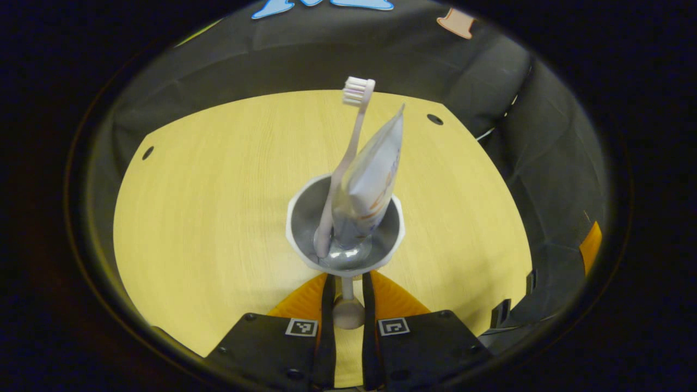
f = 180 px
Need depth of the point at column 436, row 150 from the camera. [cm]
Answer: Roughly 37.2 cm from the viewpoint.
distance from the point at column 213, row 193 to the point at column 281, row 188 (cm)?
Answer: Around 12.8 cm.
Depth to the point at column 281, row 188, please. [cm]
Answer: 26.5 cm or so.
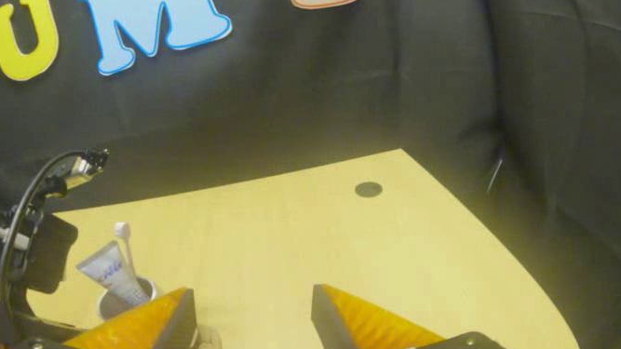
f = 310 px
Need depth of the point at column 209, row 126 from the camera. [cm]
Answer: Roughly 63.2 cm from the viewpoint.
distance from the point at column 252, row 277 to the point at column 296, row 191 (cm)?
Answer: Around 25.5 cm.
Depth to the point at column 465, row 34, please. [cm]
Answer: 54.4 cm or so.
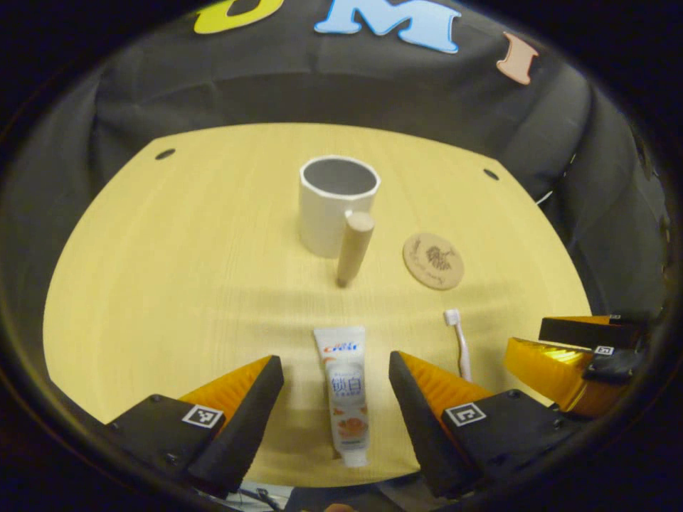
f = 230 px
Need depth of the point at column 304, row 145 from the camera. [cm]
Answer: Roughly 43.7 cm from the viewpoint.
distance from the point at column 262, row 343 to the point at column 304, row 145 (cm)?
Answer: Around 44.1 cm.
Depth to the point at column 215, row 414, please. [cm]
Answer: 6.0 cm or so.
